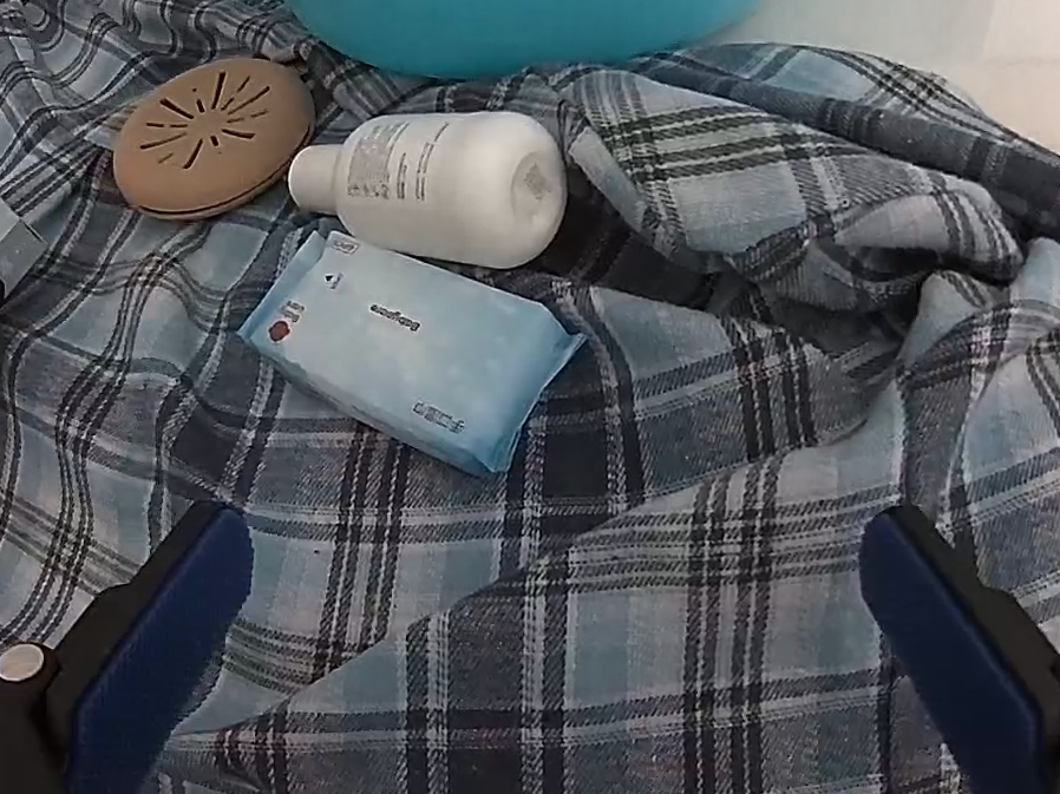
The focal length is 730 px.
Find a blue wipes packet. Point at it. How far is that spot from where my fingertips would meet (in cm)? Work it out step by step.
Where the fingertips would meet: pixel (555, 497), depth ≈ 12.9 cm
Blue wipes packet: pixel (445, 361), depth ≈ 17.0 cm
Forward = object depth - fingertip depth = 17.0 - 12.9 = 4.1 cm
Right of the fingertips ≈ -2.6 cm
Down from the fingertips ≈ -2.1 cm
Total distance = sqrt(forward^2 + right^2 + down^2) = sqrt(4.1^2 + (-2.6)^2 + (-2.1)^2) = 5.3 cm
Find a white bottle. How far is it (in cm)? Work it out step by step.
Pixel: (432, 185)
Opposite edges: (427, 115), (427, 257)
Size in pixels = 257 - 115 = 142 px
Physical size ≈ 3.6 cm
Distance = focal length * physical size / size in pixels = 730 * 3.6 / 142 = 18.5 cm
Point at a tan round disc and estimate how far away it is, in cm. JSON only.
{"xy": [222, 132], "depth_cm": 24.5}
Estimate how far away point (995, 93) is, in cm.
22.9
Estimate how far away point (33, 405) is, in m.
0.205
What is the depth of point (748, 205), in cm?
14.8
